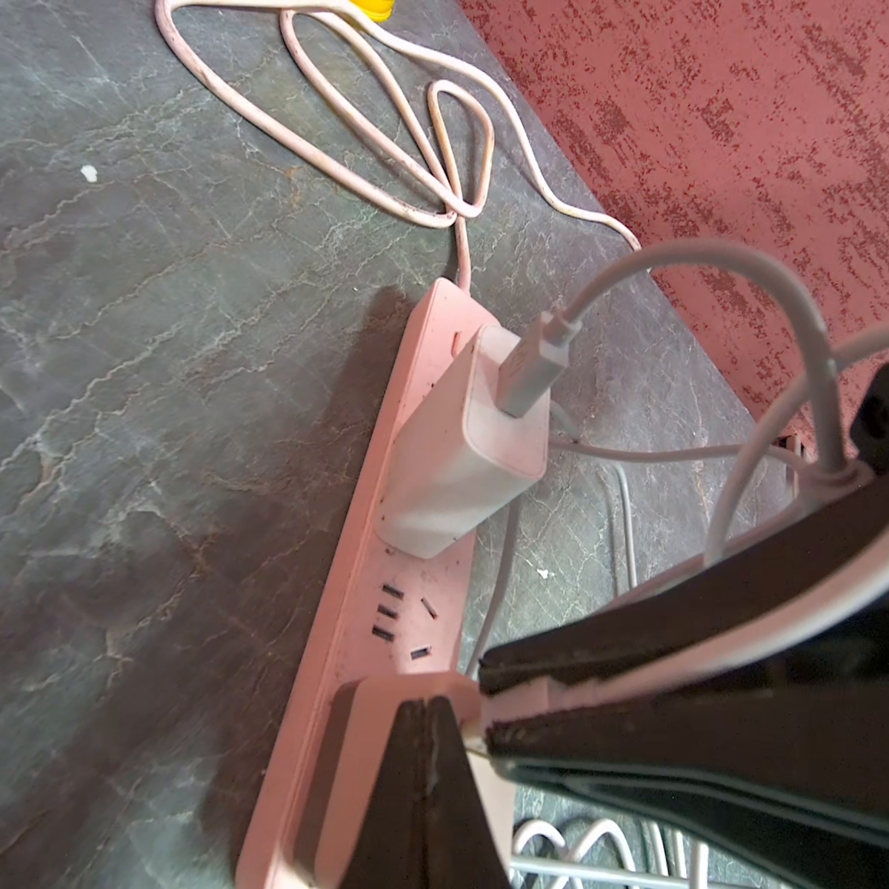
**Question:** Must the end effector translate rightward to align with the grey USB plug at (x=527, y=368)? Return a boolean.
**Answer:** true

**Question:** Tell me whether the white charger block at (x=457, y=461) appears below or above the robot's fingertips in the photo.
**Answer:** above

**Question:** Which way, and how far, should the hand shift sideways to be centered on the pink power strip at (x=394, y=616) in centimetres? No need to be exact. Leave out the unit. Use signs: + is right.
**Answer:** -1

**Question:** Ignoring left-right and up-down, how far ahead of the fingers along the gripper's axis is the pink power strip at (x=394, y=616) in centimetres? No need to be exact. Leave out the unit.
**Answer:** 5

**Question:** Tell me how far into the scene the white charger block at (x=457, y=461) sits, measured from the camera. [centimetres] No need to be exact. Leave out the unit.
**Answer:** 13

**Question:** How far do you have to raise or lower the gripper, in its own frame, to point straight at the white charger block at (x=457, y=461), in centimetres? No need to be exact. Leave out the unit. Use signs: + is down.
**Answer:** -3

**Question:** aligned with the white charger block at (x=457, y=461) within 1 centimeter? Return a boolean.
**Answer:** false

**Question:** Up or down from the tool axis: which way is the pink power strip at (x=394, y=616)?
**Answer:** down

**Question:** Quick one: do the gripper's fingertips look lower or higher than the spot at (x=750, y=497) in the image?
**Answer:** lower

